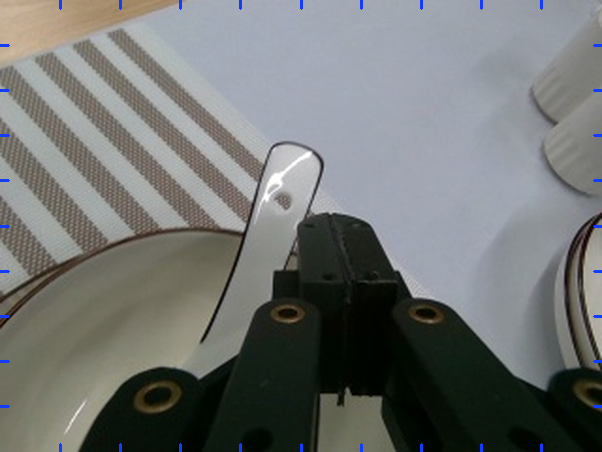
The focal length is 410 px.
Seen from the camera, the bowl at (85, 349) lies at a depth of 12.2 cm.
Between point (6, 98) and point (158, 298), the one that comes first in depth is point (158, 298).
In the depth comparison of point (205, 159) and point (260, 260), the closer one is point (260, 260).
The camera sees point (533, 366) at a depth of 21.6 cm.
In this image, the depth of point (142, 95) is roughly 23.3 cm.
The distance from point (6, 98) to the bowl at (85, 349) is 16.1 cm.
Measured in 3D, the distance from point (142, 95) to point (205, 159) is 5.6 cm.
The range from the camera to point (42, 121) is 20.8 cm.
